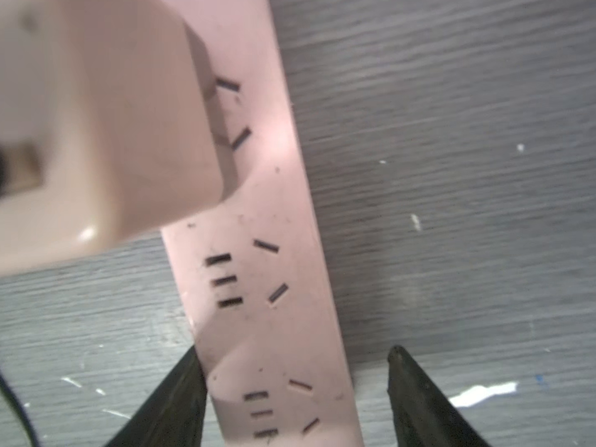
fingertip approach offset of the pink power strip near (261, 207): 6 millimetres
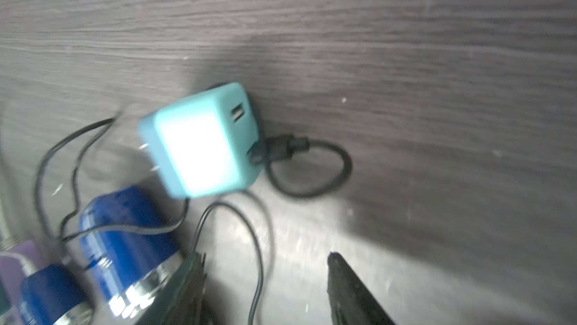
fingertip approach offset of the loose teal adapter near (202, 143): 20 millimetres
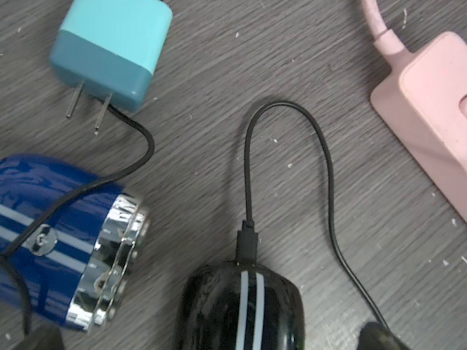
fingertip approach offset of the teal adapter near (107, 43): 76 millimetres
